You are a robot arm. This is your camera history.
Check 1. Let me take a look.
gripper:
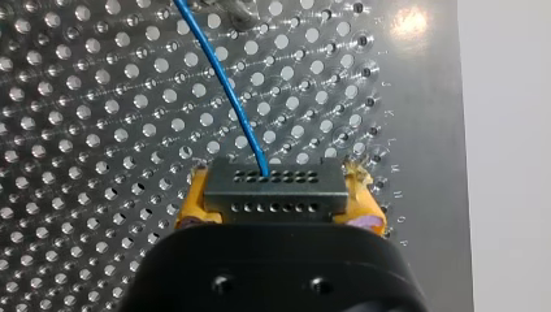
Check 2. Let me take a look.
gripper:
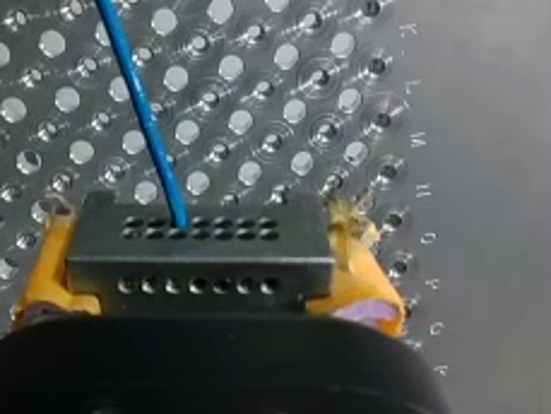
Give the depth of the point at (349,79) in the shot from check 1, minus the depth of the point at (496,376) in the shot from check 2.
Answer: -2.2 in.
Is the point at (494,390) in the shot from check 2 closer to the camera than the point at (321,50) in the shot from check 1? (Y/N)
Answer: N.
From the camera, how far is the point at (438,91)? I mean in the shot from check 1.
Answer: 10.4 in.
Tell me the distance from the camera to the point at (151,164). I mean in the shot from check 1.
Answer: 10.9 in.
